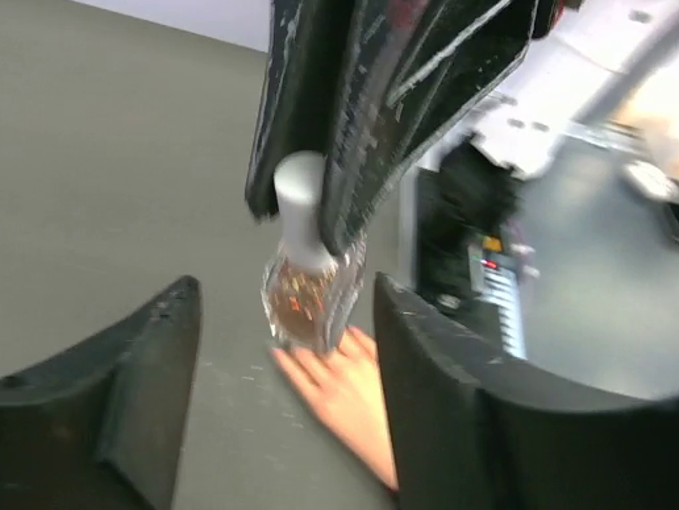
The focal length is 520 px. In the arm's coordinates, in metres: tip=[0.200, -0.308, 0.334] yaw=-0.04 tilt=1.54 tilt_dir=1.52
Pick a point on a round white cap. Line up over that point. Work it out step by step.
Round white cap: pixel (299, 174)
Spot straight below the gripper: (285, 287)
Error right in the picture ≈ -0.003 m
Error up in the picture ≈ 0.004 m
Picture right, in the arm's axes = (cos(yaw), sin(yaw)) = (cos(-0.04), sin(-0.04)) = (0.999, -0.040)
Picture up, in the arm's axes = (-sin(yaw), cos(yaw)) = (0.040, 0.999)
Move = error right · picture right + error up · picture up = -0.003 · (0.999, -0.040) + 0.004 · (0.040, 0.999) = (-0.003, 0.004) m
New position = tip + move = (0.200, -0.308) + (-0.003, 0.004) = (0.197, -0.304) m
Distance to move = √((-0.003)² + 0.004²) = 0.005 m
Already lined up (within 0.02 m)? 0.005 < 0.02, so yes
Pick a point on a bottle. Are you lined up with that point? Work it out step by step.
Bottle: pixel (311, 286)
Spot straight below the gripper: (285, 287)
Error right in the picture ≈ 0.005 m
Error up in the picture ≈ -0.007 m
Picture right, in the arm's axes = (cos(yaw), sin(yaw)) = (cos(-0.04), sin(-0.04)) = (0.999, -0.040)
Picture up, in the arm's axes = (-sin(yaw), cos(yaw)) = (0.040, 0.999)
Move = error right · picture right + error up · picture up = 0.005 · (0.999, -0.040) + (-0.007) · (0.040, 0.999) = (0.005, -0.007) m
New position = tip + move = (0.200, -0.308) + (0.005, -0.007) = (0.205, -0.315) m
Distance to move = √(0.005² + (-0.007)²) = 0.009 m
Lined up (within 0.02 m)? 0.009 < 0.02, so yes
